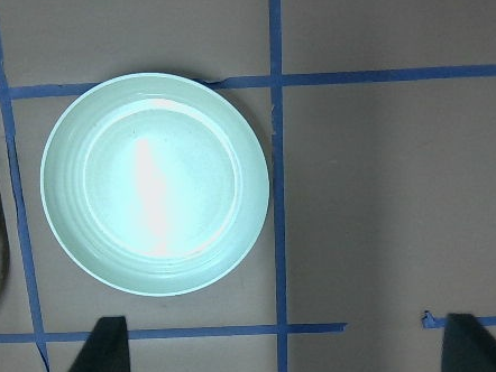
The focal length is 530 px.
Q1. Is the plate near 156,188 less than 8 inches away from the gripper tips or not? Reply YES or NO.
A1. NO

